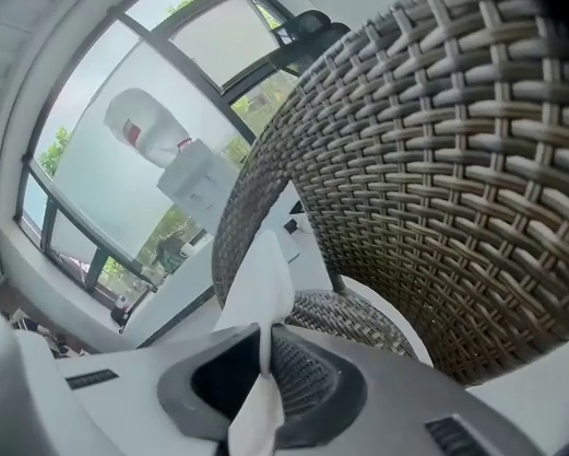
Comparing pixel (x=303, y=259) and pixel (x=170, y=276), the smaller distance from the camera belongs to pixel (x=303, y=259).
The distance between the lens and pixel (x=225, y=152) is 1175 mm.
Pixel (x=170, y=276) lies at a distance from pixel (x=196, y=200) of about 907 mm.
The nearer to the camera, of pixel (x=144, y=161) and pixel (x=196, y=200), is pixel (x=196, y=200).
From where the picture was taken, pixel (x=329, y=246) is about 239 mm away.
The direct distance between pixel (x=329, y=246) and pixel (x=144, y=161) works out to 1555 mm.
